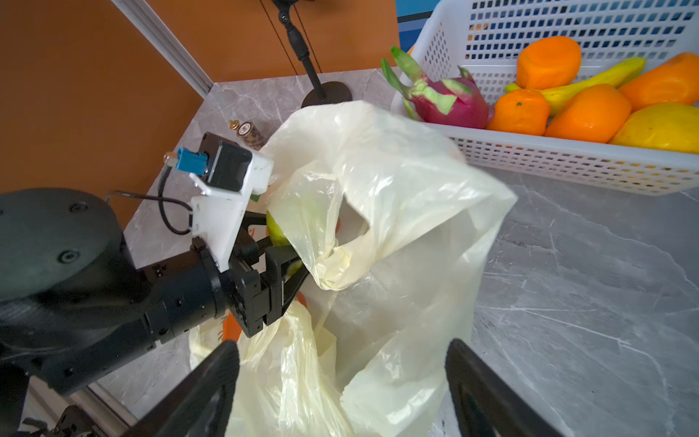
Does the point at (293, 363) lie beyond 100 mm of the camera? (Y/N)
Y.

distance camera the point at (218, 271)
195 mm from the camera.

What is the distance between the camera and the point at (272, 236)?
Roughly 215 mm from the viewpoint.

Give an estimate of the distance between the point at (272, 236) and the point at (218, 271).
Estimated: 48 mm.

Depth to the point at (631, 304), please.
It's 253 mm away.

